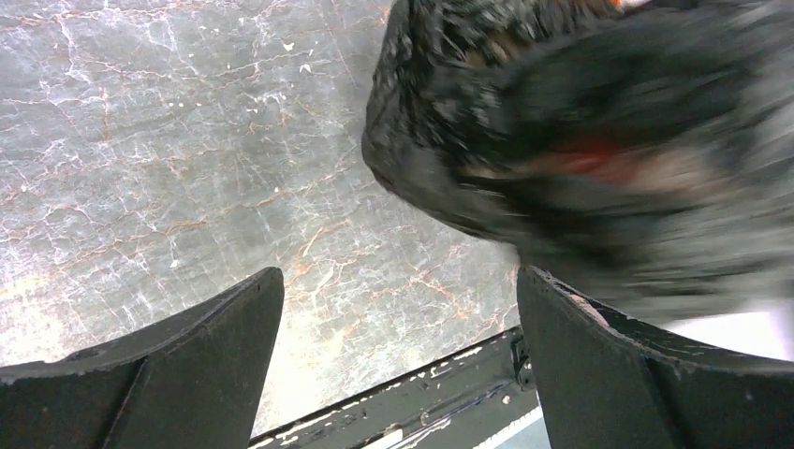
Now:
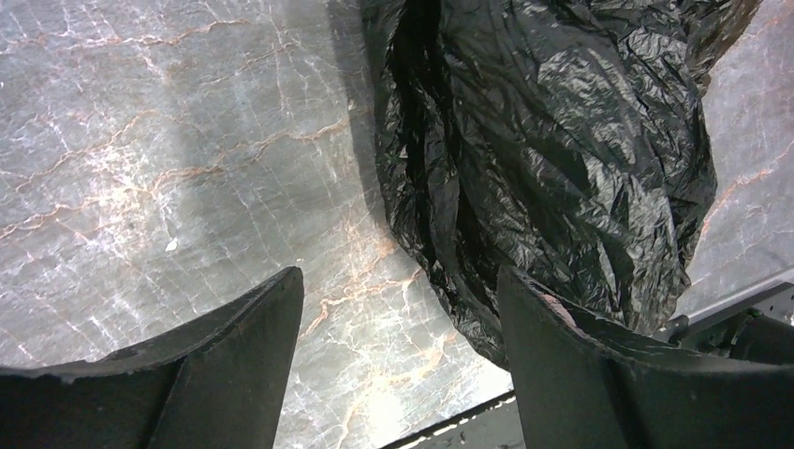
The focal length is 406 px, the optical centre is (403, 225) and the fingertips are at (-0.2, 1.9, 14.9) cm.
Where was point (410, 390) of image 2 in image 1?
[322, 371]
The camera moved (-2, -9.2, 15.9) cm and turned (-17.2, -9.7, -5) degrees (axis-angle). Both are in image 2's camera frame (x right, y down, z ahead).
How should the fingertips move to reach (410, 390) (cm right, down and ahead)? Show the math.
Match in image 1: (322, 371)
Lens distortion: small
Without the rotation = (322, 371) rotated by (17.2, 9.7, 5) degrees = (388, 238)
Disparity in y = 238 − 390 = -152 px
Pixels from centre = 238 − 225 = 13 px
Depth = (focal length × move down − pixels from centre × move ahead) / disparity = (406 × (-9.2) − 13 × 15.9) / (-152) = (-3735.2 − 206.7) / (-152) = -3941.9 / (-152) = 25.9 cm
Right of the camera = (x − centre x) × depth / focal length = (410 − 403) × 25.9 / 406 = 0.4 cm
Down from the camera = (y − centre y) × depth / focal length = (390 − 225) × 25.9 / 406 = 10.5 cm
Offset = (right, down, depth) − fingertips = (0.4, 10.5, 25.9) − (-0.2, 1.9, 14.9) = (0.6, 8.6, 11.0) cm
Would the fingertips close on that exact spot? no
